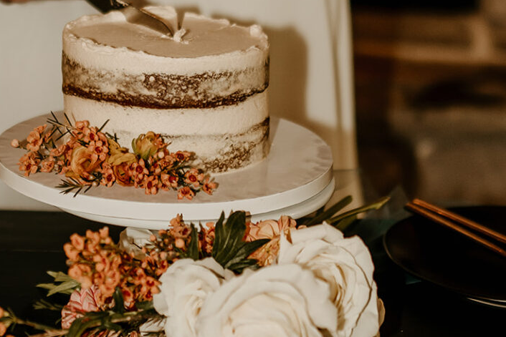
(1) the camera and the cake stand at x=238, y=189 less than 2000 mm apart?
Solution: yes
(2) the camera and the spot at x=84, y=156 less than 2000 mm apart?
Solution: yes
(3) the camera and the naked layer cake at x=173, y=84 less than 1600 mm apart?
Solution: yes
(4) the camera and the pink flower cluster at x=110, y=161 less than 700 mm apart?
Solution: no
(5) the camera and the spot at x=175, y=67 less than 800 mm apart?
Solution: no
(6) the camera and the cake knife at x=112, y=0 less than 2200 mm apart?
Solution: yes
